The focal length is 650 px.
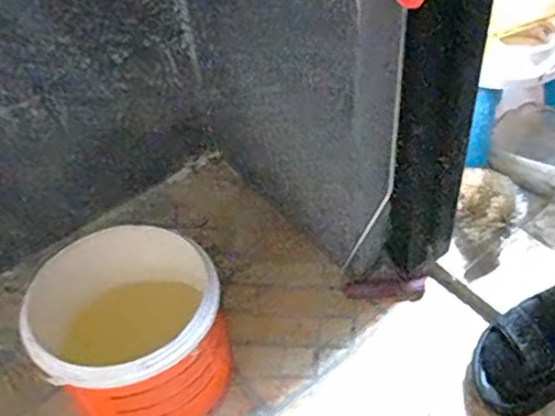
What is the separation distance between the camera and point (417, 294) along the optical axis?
89.8 centimetres

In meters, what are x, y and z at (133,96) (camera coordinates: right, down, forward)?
(-0.197, -0.159, 0.980)

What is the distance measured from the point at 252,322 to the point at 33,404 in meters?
0.278

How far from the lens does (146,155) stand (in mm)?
1040

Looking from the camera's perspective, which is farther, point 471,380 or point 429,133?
point 471,380

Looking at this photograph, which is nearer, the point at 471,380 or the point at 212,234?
the point at 471,380

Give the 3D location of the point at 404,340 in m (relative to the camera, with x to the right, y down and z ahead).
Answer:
(0.173, 0.180, 0.860)

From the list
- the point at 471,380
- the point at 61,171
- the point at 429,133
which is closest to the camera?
the point at 429,133

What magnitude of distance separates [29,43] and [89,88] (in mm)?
102

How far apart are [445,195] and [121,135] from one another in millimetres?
484

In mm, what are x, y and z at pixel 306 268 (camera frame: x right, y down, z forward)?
(47, 90, 963)

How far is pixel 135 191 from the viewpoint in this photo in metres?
1.060

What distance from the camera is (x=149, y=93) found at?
98.8 centimetres

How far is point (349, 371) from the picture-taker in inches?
33.16

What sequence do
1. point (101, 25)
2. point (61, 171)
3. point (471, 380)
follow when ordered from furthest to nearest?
point (61, 171)
point (101, 25)
point (471, 380)

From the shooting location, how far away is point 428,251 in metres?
0.912

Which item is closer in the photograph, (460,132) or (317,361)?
(460,132)

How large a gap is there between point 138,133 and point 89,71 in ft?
0.400

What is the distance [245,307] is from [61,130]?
1.130ft

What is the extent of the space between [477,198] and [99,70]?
54.7 cm

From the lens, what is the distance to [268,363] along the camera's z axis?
86.1 centimetres

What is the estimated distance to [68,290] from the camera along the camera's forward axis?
74.9cm

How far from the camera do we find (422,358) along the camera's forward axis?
33.07 inches
